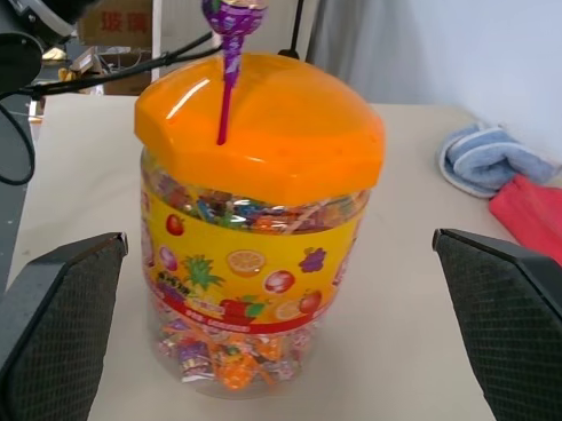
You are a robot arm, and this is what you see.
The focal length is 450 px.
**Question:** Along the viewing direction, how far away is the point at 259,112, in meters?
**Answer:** roughly 0.215 m

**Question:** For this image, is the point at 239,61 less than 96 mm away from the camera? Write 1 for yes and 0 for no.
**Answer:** 0

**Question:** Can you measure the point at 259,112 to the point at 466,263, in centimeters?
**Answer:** roughly 14.4 cm

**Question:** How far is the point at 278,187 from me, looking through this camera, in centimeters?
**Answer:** roughly 21.4 cm

